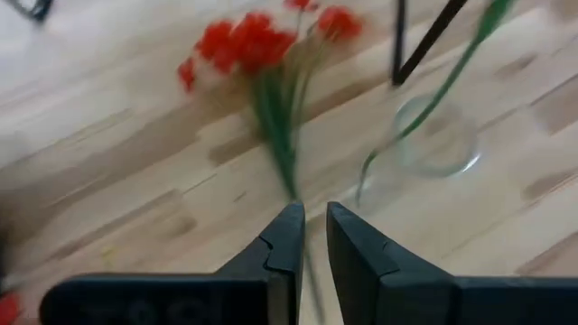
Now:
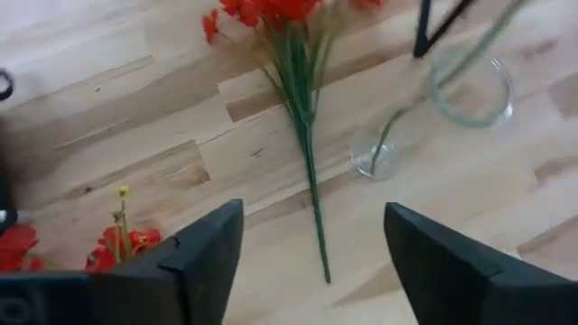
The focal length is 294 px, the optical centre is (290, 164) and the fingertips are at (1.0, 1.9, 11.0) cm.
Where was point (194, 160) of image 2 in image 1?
[176, 210]
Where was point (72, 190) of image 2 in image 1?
[59, 250]
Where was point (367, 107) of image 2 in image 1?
[348, 141]
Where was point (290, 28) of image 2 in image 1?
[264, 72]
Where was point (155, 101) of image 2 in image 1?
[136, 153]
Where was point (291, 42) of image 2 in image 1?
[266, 86]
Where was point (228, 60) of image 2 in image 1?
[207, 106]
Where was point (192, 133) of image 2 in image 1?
[175, 182]
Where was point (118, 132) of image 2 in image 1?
[100, 188]
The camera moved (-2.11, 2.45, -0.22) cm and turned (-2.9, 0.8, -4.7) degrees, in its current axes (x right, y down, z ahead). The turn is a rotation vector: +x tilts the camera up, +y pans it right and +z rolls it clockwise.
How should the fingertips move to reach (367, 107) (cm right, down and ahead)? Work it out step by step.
Match in image 1: (348, 141)
Lens distortion: small
With the camera's turn undone = (348, 141) rotated by (2.9, -0.8, 4.7) degrees = (346, 131)
Disparity in y = 131 - 107 = 24 px
Pixels from centre = 131 - 164 = -33 px
Depth = (focal length * move down - pixels from centre * move ahead) / disparity = (294 * 2.45 - (-33) * (-0.22)) / 24 = (720.3 - 7.26) / 24 = 713.04 / 24 = 29.7 cm
Right of the camera = (x - centre x) * depth / focal length = (367 - 290) * 29.7 / 294 = 7.8 cm
Down from the camera = (y - centre y) * depth / focal length = (107 - 164) * 29.7 / 294 = -5.8 cm
From the fingertips = (right, down, depth) - fingertips = (7.8, -5.8, 29.7) - (1.0, 1.9, 11.0) = (6.8, -7.7, 18.7) cm
Between the fingers? no
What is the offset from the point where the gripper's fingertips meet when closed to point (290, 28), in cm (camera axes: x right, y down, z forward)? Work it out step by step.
Match in image 1: (264, 72)
Lens distortion: small
With the camera's turn undone = (264, 72) rotated by (2.9, -0.8, 4.7) degrees = (268, 53)
Disparity in y = 53 - 28 = 25 px
Pixels from centre = 53 - 164 = -111 px
Depth = (focal length * move down - pixels from centre * move ahead) / disparity = (294 * 2.45 - (-111) * (-0.22)) / 25 = (720.3 - 24.42) / 25 = 695.88 / 25 = 27.8 cm
Right of the camera ≈ -0.1 cm
Down from the camera ≈ -13.0 cm
From the fingertips = (right, down, depth) - fingertips = (-0.1, -13.0, 27.8) - (1.0, 1.9, 11.0) = (-1.1, -14.9, 16.8) cm
Between the fingers? no
